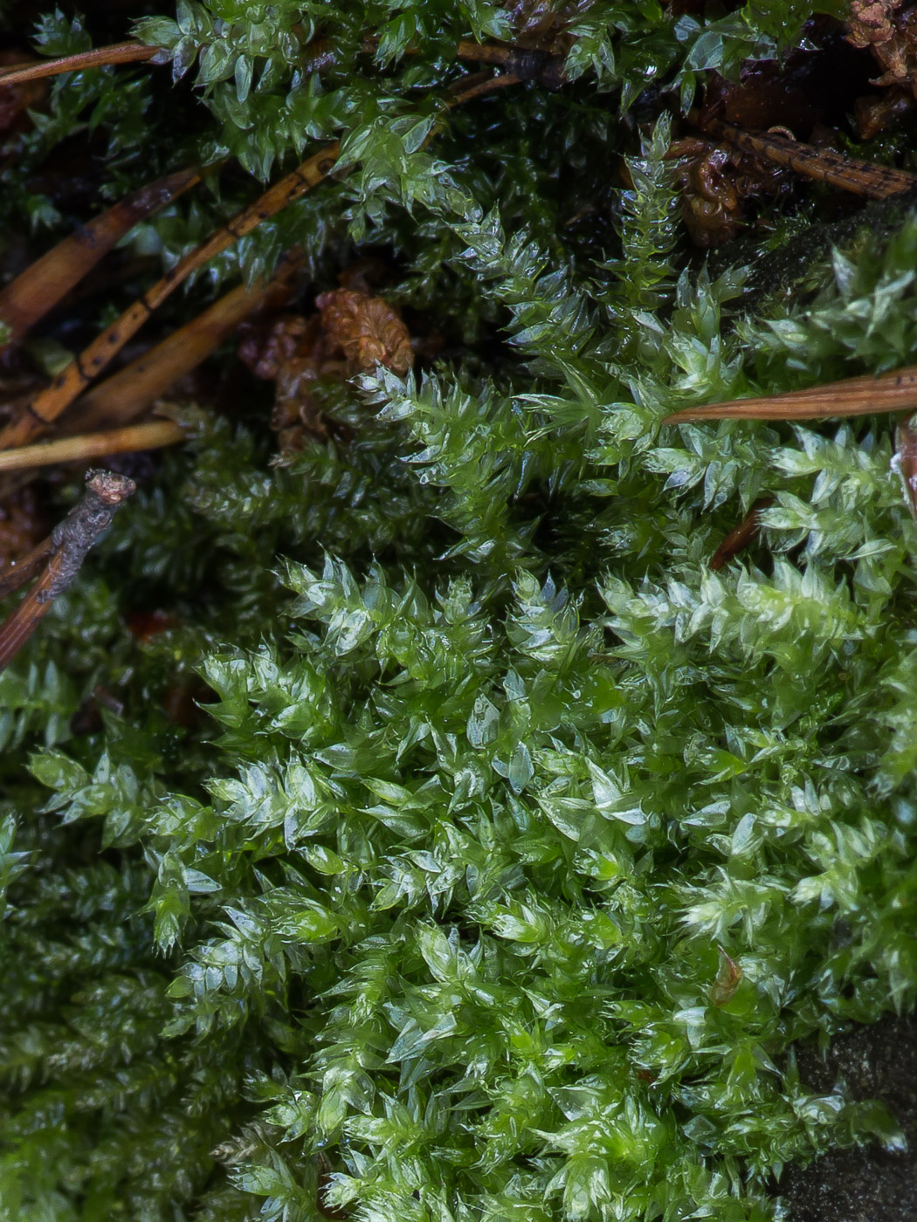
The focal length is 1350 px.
Input: How far back from the lens is the brown pine needle at [176, 354]? Answer in cm.
Output: 5.2 cm
Input: Let me know the depth of the spot at [674, 1037]. Answer in cm.
Output: 4.1 cm
Input: Depth to the spot at [104, 701], please. Answer in cm.
Output: 5.2 cm
Input: How far back from the lens is the spot at [361, 601]? Answer in cm.
Output: 4.3 cm
Input: how far the spot at [361, 601] from the brown pine needle at [176, 354]
Answer in cm.
Output: 1.5 cm
Input: Give me the depth of the spot at [328, 435]. Answer in cm.
Output: 5.0 cm
Input: What's the length of the vector from the spot at [328, 435] to the spot at [104, 701]? Answer in cm.
Output: 1.4 cm
